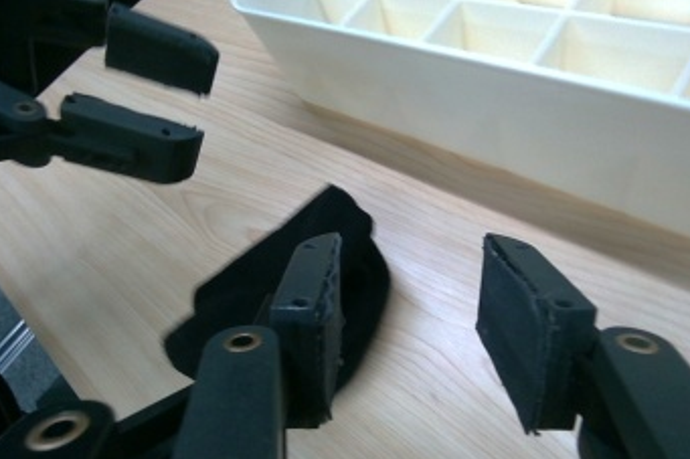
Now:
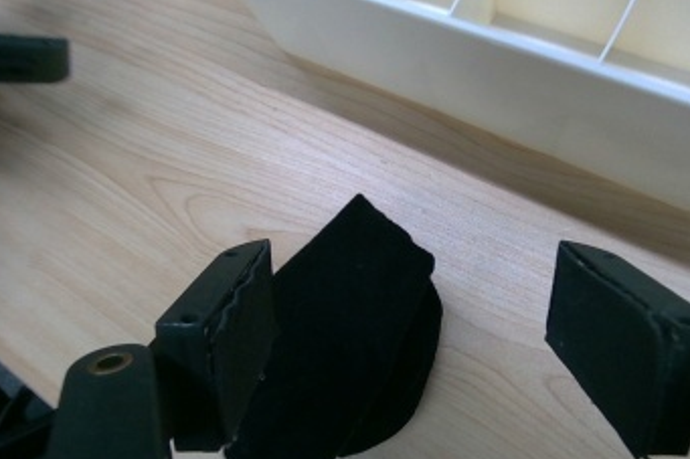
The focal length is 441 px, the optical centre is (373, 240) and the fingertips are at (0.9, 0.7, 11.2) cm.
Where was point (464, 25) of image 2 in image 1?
[428, 46]
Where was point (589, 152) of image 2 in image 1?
[526, 156]
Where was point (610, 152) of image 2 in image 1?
[539, 151]
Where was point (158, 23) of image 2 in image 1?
[215, 85]
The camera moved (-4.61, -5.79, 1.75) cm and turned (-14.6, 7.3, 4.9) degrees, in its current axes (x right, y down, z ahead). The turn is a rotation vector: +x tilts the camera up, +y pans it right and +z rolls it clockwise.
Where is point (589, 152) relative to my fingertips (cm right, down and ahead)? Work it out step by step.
In image 1: (526, 156)
Lens distortion: small
With the camera's turn undone = (526, 156) rotated by (14.6, -7.3, -4.9) degrees = (463, 25)
Disparity in y = 25 - 152 = -127 px
Pixels from centre = 25 - 240 = -215 px
Depth = (focal length × move down - pixels from centre × move ahead) / disparity = (441 × (-5.79) - (-215) × 1.75) / (-127) = (-2553.39 - (-376.25)) / (-127) = -2177.14 / (-127) = 17.1 cm
Right of the camera = (x - centre x) × depth / focal length = (589 - 373) × 17.1 / 441 = 8.4 cm
Down from the camera = (y - centre y) × depth / focal length = (152 - 240) × 17.1 / 441 = -3.4 cm
From the fingertips = (right, down, depth) - fingertips = (8.4, -3.4, 17.1) - (0.9, 0.7, 11.2) = (7.5, -4.1, 5.9) cm
Would the fingertips close on that exact spot? no
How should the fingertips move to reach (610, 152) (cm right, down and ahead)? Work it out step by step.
In image 1: (539, 151)
Lens distortion: small
With the camera's turn undone = (539, 151) rotated by (14.6, -7.3, -4.9) degrees = (476, 18)
Disparity in x = 476 - 610 = -134 px
Pixels from centre = 476 - 373 = 103 px
Depth = (focal length × move right - pixels from centre × move ahead) / disparity = (441 × (-4.61) - 103 × 1.75) / (-134) = (-2033.01 - 180.25) / (-134) = -2213.26 / (-134) = 16.5 cm
Right of the camera = (x - centre x) × depth / focal length = (610 - 373) × 16.5 / 441 = 8.9 cm
Down from the camera = (y - centre y) × depth / focal length = (152 - 240) × 16.5 / 441 = -3.3 cm
From the fingertips = (right, down, depth) - fingertips = (8.9, -3.3, 16.5) - (0.9, 0.7, 11.2) = (8.0, -4.0, 5.3) cm
Would the fingertips close on that exact spot? no
